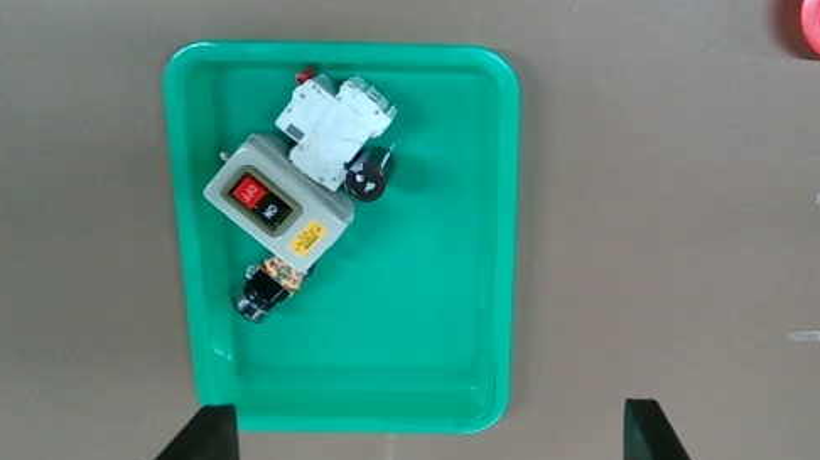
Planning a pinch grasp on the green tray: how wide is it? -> roughly 26.1 centimeters
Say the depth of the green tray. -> It's 56.9 centimeters away.
